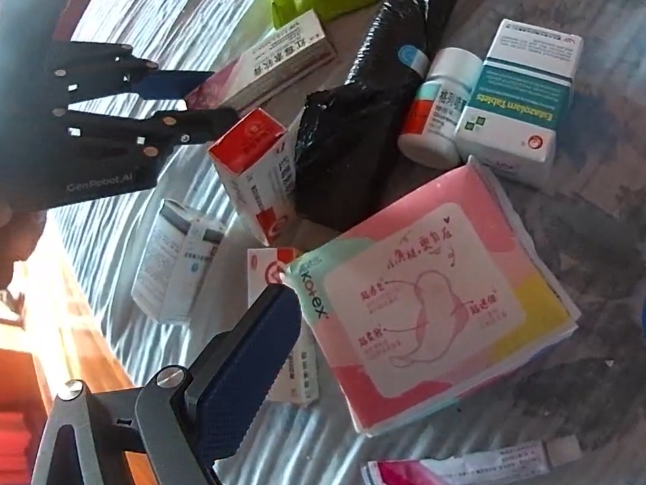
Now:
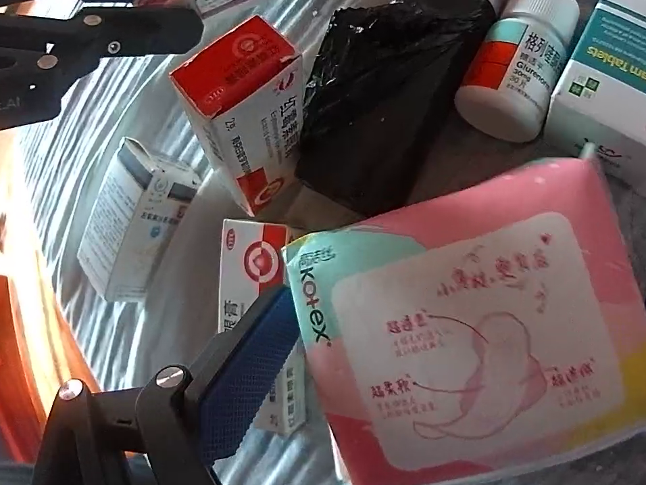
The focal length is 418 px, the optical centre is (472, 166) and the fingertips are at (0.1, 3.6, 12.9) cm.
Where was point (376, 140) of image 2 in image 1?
[347, 179]
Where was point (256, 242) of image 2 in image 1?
[273, 262]
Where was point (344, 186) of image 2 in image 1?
[333, 216]
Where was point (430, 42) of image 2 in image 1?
[375, 107]
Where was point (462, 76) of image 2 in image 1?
[401, 127]
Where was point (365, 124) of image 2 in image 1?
[337, 170]
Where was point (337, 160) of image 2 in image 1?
[324, 198]
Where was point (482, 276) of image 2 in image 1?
[413, 250]
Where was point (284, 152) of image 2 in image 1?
[285, 195]
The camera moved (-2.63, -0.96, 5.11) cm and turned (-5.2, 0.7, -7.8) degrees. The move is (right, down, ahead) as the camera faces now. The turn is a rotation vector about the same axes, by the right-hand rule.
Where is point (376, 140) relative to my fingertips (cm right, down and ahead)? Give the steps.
Same point in image 1: (347, 179)
Lens distortion: too large to triangulate
Depth by eye: about 11.5 cm
Right of the camera = (x - centre x) * depth / focal length = (376 - 472) * 11.5 / 418 = -2.6 cm
Down from the camera = (y - centre y) * depth / focal length = (140 - 166) * 11.5 / 418 = -0.7 cm
From the fingertips = (right, down, depth) - fingertips = (-2.6, -0.7, 11.5) - (0.1, 3.6, 12.9) = (-2.7, -4.3, -1.4) cm
Would closing now pinch that exact spot? no
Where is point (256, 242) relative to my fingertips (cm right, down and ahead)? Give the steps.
Same point in image 1: (273, 262)
Lens distortion: large, but it has little effect on this depth
Corrected for the turn = (273, 262) rotated by (5.2, -0.7, 7.8) degrees = (261, 196)
Shift in y = 196 - 242 = -46 px
Pixels from centre = 196 - 166 = 30 px
Depth = (focal length * move down - pixels from centre * move ahead) / shift = (418 * (-0.96) - 30 * 5.11) / (-46) = (-401.28 - 153.3) / (-46) = -554.58 / (-46) = 12.1 cm
Right of the camera: about -7.0 cm
Down from the camera: about 2.4 cm
From the fingertips = (right, down, depth) - fingertips = (-7.0, 2.4, 12.1) - (0.1, 3.6, 12.9) = (-7.1, -1.2, -0.8) cm
Would closing now pinch that exact spot? no
